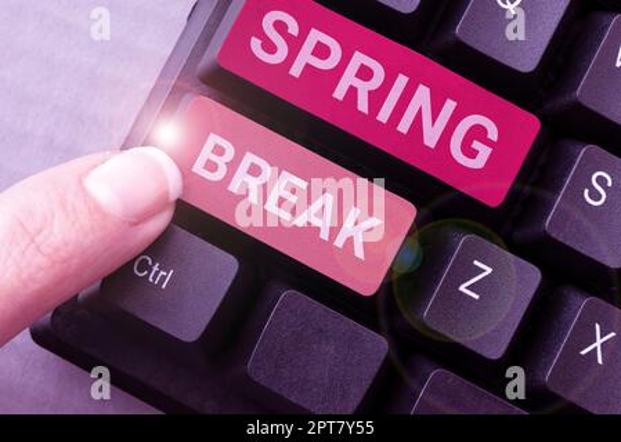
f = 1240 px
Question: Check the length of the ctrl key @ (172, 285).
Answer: 1 inch

